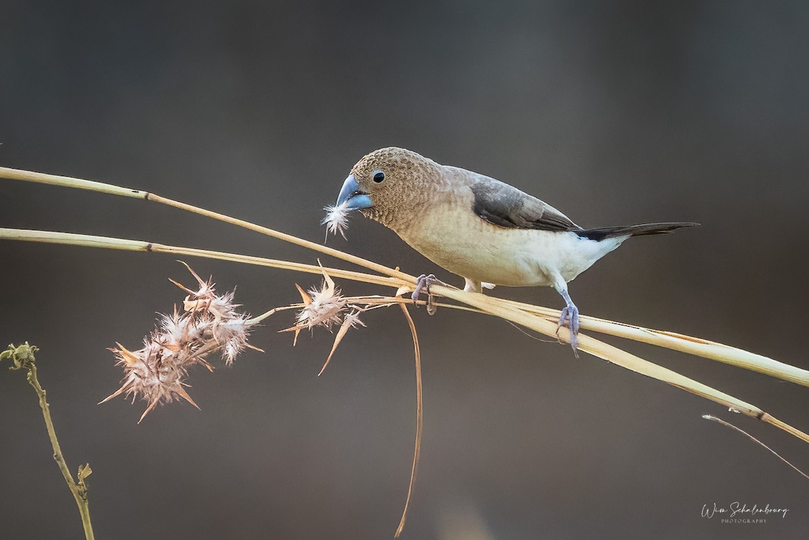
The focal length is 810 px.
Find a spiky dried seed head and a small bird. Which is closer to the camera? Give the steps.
Spiky dried seed head: pixel (182, 345), depth ≈ 21.0 cm
Small bird: pixel (481, 224), depth ≈ 24.6 cm
Comparison: 21.0 < 24.6
Answer: spiky dried seed head
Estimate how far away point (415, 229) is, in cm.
24.2
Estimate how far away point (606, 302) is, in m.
0.343
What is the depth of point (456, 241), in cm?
24.1
